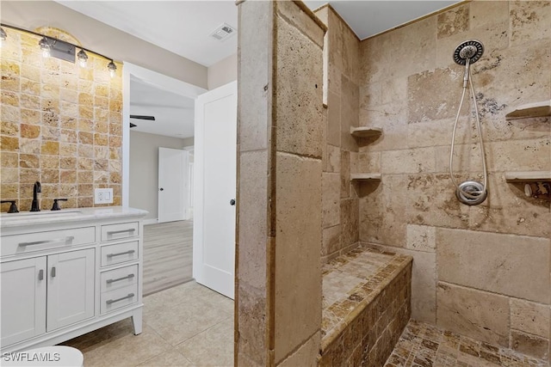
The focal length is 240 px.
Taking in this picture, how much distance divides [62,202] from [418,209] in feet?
9.34

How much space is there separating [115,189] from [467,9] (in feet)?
10.5

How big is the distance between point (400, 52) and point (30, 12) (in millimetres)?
2866

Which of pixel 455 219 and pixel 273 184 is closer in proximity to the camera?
pixel 273 184

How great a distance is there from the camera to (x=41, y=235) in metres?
1.41

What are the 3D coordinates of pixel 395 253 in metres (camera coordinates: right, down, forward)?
(1.03, 0.60, 2.05)

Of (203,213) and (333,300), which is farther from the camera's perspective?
(203,213)

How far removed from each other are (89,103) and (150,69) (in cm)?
68

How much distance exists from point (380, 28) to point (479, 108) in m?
1.04

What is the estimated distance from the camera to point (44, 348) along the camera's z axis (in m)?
1.03

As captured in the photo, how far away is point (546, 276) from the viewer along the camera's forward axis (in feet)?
4.95

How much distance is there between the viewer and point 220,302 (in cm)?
237

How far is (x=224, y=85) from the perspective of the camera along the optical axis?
2598 mm

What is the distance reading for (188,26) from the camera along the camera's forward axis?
2164 mm

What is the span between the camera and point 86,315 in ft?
5.21

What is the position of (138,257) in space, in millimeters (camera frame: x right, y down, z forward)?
(-1060, 571, 1846)

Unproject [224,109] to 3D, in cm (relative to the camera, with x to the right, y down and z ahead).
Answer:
(-54, -78, 253)

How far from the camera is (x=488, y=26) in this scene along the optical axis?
1.68 meters

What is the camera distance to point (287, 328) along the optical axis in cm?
74

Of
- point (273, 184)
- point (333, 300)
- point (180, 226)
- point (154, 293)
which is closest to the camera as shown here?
point (273, 184)

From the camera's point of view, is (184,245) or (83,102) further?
(184,245)

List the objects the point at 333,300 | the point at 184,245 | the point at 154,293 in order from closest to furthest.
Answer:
the point at 333,300 → the point at 154,293 → the point at 184,245

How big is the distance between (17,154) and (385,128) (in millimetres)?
2842
